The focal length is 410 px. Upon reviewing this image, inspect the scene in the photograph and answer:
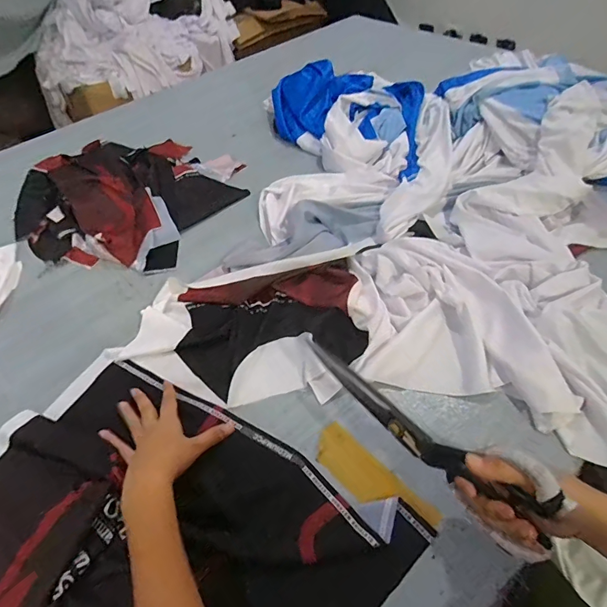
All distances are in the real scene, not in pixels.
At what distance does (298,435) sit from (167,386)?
0.580 ft

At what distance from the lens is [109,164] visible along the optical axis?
2.625ft

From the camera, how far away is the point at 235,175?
2.822 ft

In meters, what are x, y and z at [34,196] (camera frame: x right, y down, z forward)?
(-0.511, -0.204, 0.774)

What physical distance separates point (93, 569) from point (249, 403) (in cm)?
21.9

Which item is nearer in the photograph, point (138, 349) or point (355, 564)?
point (355, 564)

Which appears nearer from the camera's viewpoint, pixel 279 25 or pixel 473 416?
pixel 473 416

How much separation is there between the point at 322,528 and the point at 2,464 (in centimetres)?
36.4

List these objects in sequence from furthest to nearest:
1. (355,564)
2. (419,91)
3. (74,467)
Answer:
(419,91) → (74,467) → (355,564)

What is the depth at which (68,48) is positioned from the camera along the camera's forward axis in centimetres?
171.8

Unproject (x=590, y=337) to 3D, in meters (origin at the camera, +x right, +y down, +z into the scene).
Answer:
(0.360, 0.042, 0.522)

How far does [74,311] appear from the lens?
2.068 feet

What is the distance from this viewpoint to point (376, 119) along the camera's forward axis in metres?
0.882

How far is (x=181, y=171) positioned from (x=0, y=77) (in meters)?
1.788

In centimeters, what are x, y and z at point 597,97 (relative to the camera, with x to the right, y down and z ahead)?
(55.6, -39.1, 77.6)

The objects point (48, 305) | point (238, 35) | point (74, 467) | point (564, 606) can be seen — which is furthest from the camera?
point (238, 35)

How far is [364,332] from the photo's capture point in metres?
0.557

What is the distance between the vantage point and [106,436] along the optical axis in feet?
1.557

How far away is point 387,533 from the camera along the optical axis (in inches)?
16.35

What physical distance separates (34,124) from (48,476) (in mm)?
2247

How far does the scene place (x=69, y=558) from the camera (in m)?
0.404

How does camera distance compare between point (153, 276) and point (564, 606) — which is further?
point (153, 276)

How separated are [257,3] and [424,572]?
2.332 metres
